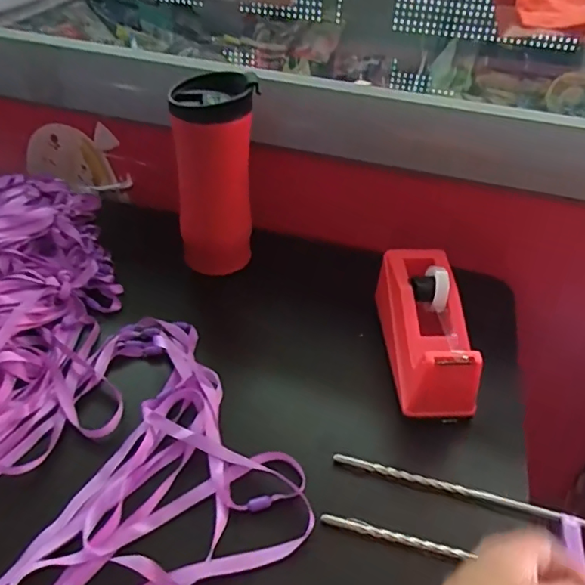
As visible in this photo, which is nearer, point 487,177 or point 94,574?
point 94,574

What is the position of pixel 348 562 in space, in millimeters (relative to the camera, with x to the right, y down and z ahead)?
(39, 185, 380)

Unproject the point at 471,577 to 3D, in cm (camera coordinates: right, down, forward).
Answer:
(9.2, 14.7, 28.6)

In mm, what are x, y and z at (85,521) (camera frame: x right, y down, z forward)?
(-142, 157, 381)

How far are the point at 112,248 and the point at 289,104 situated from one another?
266 millimetres

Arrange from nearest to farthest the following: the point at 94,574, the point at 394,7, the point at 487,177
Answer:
the point at 94,574 < the point at 487,177 < the point at 394,7

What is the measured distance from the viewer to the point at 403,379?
0.463 metres

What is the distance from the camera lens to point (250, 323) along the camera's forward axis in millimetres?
777

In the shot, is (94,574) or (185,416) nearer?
(94,574)

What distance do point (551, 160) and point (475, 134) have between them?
0.105m

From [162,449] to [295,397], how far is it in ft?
1.430

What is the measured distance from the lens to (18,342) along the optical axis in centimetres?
48.8

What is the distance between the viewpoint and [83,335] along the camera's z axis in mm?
523

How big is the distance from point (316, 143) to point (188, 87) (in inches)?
8.29

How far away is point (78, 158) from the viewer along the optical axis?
0.714 metres

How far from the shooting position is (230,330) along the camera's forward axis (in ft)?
2.498

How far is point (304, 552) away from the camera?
0.380 metres

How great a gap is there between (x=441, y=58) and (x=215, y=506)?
42.69 inches

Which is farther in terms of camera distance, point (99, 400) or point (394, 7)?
point (394, 7)

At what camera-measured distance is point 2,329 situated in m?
0.474

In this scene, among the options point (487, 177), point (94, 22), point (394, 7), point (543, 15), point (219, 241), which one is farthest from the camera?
point (394, 7)

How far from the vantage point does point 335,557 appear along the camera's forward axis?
0.381 metres

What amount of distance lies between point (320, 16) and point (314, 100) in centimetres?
212.6
